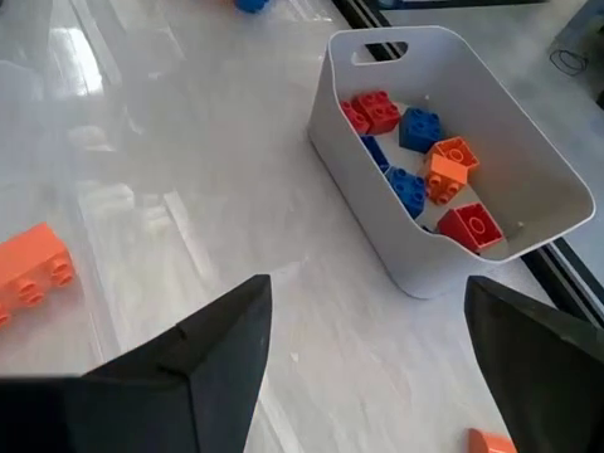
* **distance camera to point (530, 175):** 0.310 metres
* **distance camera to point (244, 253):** 0.276 metres
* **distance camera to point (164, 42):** 0.357 metres
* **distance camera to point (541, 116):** 1.980 metres
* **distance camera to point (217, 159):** 0.309 metres
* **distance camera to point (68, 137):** 0.285 metres
